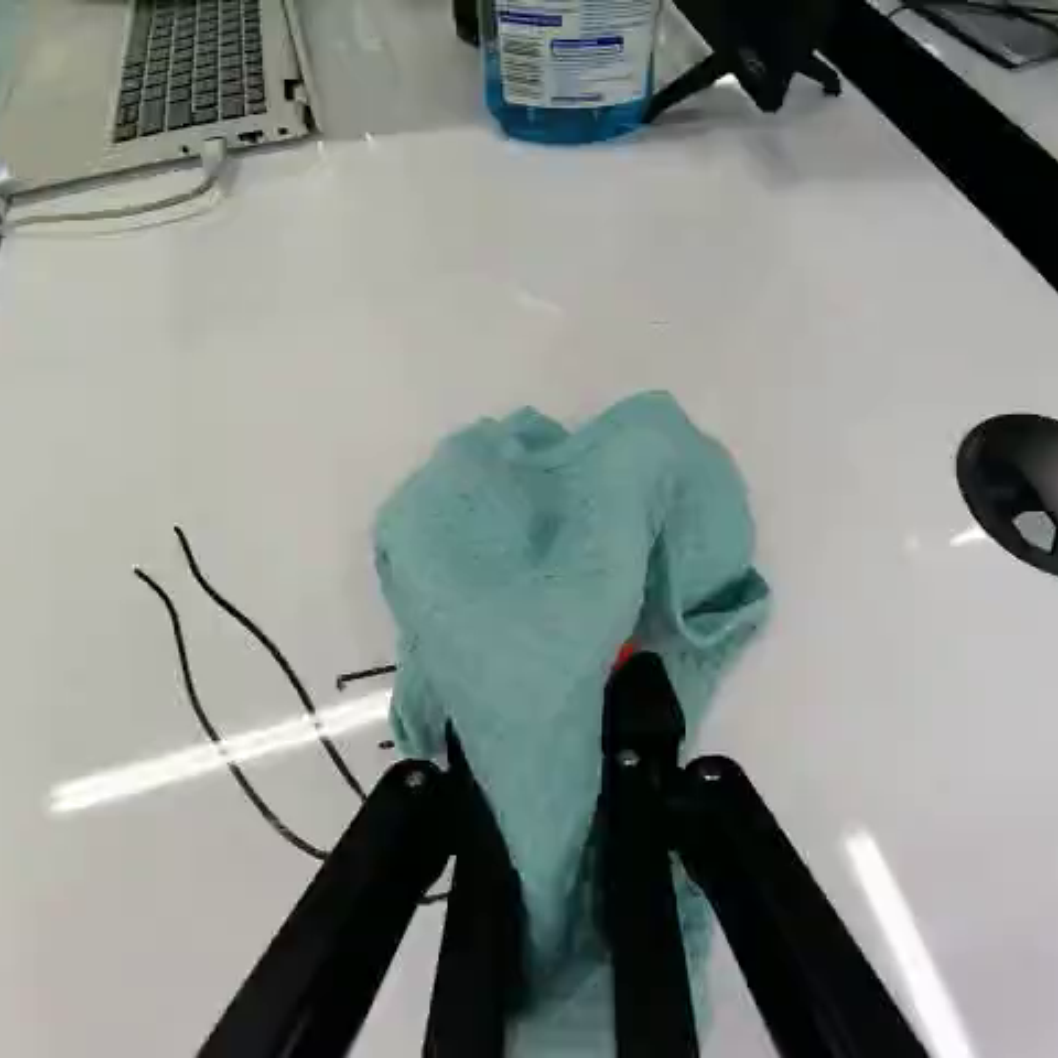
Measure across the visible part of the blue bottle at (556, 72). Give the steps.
Real size: about 10.5 cm
Edge pixels: (483, 72), (651, 72)
Size in pixels = 651 - 483 = 168 px
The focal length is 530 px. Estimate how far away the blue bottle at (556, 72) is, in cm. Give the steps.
Distance = focal length * real size / size in pixels = 530 * 10.5 / 168 = 33.1 cm
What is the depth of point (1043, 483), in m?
0.248
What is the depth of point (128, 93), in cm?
35.0
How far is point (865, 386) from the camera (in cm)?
27.2
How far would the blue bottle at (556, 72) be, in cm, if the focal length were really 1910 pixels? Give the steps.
Distance = focal length * real size / size in pixels = 1910 * 10.5 / 168 = 119.4 cm
